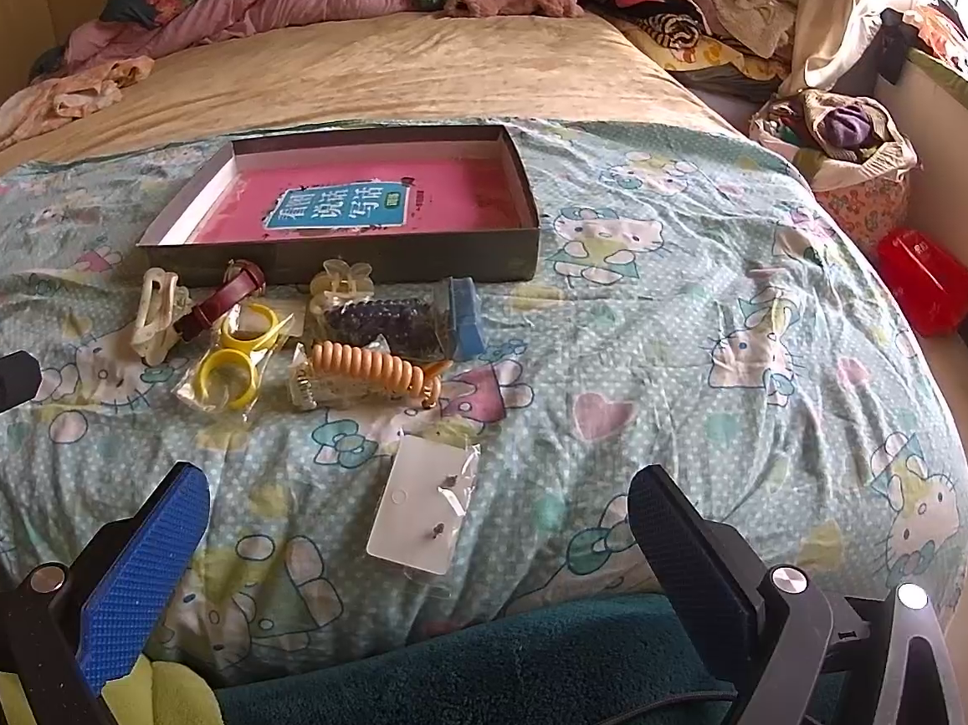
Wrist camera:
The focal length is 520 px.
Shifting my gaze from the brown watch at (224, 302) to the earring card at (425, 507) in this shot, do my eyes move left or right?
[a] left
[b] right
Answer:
b
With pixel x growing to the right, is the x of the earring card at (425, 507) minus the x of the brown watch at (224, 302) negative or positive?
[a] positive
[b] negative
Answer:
a
